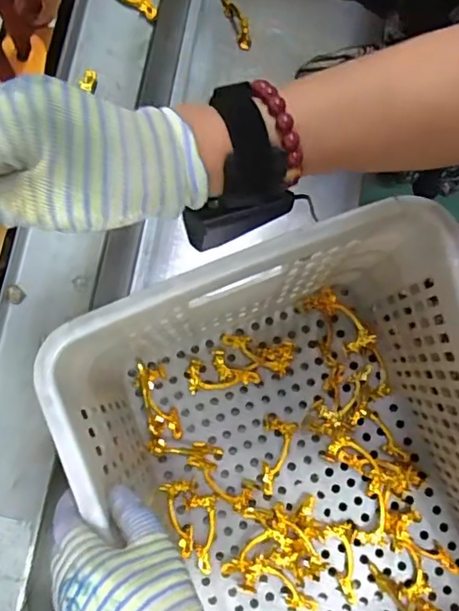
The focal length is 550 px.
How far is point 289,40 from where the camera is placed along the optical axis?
0.77m

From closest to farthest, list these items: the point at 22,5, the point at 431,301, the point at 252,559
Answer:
1. the point at 431,301
2. the point at 22,5
3. the point at 252,559

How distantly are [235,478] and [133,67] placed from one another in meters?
0.48

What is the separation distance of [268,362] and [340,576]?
0.26 metres

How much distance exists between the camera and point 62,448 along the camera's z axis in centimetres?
40.3

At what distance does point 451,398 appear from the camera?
1.616ft

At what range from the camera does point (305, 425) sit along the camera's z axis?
26.40 inches

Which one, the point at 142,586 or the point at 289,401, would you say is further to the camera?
the point at 289,401

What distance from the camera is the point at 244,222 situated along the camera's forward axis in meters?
0.35

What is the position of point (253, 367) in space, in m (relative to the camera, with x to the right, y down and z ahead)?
(0.029, 0.076, 0.673)

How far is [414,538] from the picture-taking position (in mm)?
655

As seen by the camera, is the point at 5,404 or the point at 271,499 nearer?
the point at 5,404

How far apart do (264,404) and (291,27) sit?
0.53m

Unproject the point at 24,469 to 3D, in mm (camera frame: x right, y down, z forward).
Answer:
(-191, 153, 505)

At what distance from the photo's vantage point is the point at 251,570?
63.8 centimetres

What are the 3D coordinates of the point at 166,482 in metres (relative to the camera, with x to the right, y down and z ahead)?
(-0.076, 0.212, 0.656)

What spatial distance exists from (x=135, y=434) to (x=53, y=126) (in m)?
0.45

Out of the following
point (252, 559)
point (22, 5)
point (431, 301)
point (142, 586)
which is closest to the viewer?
point (142, 586)

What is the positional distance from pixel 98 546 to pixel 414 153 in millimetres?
330

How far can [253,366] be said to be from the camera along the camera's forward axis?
0.67 metres

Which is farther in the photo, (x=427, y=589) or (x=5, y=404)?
(x=427, y=589)

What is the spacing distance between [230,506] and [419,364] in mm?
280

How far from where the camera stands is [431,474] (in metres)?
0.65
